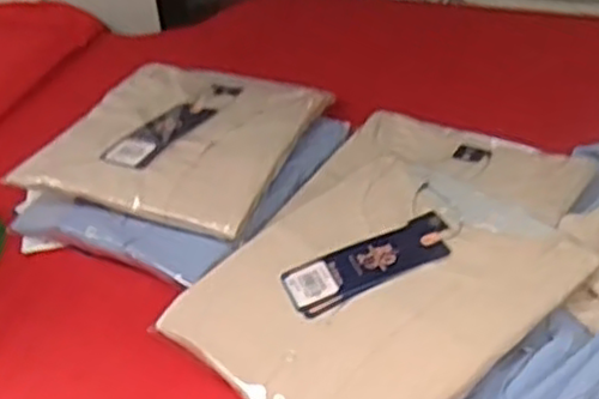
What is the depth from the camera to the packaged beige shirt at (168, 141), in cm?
73.4
